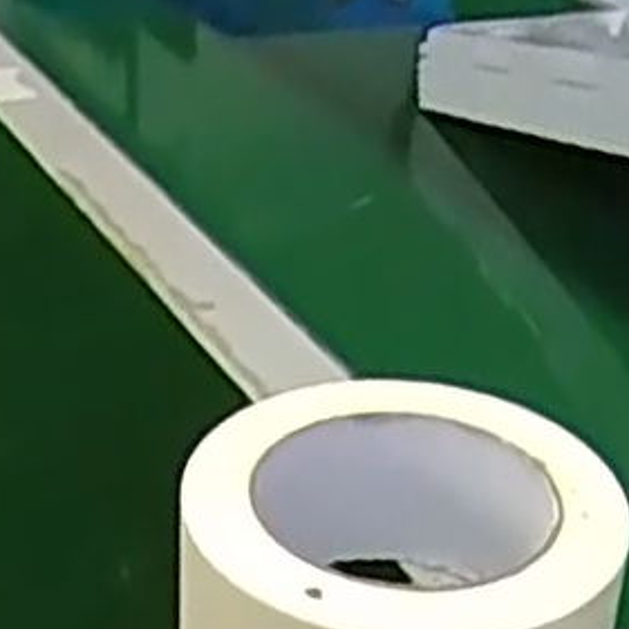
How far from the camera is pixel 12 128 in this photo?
2.382 ft

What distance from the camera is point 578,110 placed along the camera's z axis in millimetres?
651

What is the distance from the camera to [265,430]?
1.270ft

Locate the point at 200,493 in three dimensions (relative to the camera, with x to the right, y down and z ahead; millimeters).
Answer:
(-29, 45, 364)

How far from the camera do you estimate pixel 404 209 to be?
188.6 cm

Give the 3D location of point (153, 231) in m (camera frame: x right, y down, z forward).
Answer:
(-0.067, -0.034, 0.607)

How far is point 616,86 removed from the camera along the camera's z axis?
63.4 centimetres

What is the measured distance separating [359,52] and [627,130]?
1.060 metres

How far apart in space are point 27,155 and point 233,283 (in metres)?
0.180

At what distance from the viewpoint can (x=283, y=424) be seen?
15.38 inches

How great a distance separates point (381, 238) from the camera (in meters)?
1.926

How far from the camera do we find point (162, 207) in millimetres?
612

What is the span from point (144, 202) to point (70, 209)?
0.112 ft

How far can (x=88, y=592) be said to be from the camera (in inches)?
15.39

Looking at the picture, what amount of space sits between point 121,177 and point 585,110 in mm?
206

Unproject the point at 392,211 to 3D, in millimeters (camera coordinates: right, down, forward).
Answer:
(100, -132, 1888)
